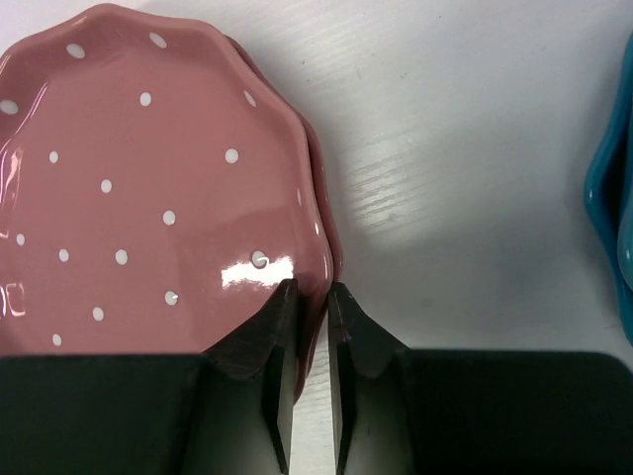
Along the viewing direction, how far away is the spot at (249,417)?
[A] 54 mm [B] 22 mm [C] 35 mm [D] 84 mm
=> A
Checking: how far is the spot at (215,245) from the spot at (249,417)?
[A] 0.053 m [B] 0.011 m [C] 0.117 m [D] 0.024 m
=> C
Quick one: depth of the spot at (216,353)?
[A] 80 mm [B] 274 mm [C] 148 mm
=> A
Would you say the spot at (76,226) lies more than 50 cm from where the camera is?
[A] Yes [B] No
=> B
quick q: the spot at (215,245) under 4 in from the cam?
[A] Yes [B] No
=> B
